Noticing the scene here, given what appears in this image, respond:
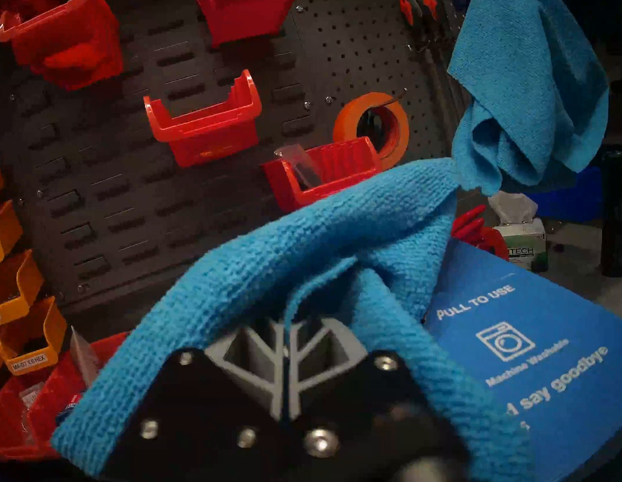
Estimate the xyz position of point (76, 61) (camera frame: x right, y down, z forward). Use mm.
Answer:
(-254, -196, 239)

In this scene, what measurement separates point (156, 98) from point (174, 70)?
4.8 centimetres

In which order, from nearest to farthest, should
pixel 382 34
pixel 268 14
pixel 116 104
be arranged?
pixel 268 14 < pixel 116 104 < pixel 382 34

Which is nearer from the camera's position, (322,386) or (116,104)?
(322,386)

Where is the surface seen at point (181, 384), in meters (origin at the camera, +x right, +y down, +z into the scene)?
(-0.034, 0.038, 0.070)

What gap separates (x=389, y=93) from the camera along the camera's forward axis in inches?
18.48

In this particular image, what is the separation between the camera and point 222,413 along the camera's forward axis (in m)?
0.062

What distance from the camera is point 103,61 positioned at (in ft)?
0.880

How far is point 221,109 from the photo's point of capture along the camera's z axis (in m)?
0.383

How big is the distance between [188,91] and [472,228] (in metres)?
0.447

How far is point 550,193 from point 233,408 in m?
0.648

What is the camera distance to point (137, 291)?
399mm

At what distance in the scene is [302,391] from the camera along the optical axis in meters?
0.071

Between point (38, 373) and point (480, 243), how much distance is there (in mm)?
643

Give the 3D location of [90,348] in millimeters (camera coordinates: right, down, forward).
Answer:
(-308, 155, 347)

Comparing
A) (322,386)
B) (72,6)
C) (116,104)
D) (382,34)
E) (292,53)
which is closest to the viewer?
(322,386)

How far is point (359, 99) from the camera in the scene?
1.299 feet

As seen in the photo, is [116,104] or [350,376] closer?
[350,376]

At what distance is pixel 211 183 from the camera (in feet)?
1.327

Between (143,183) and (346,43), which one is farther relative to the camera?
(346,43)

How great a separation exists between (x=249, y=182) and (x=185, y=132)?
0.182 meters

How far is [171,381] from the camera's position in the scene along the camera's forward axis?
0.071 m

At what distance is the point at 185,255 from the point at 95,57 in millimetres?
282
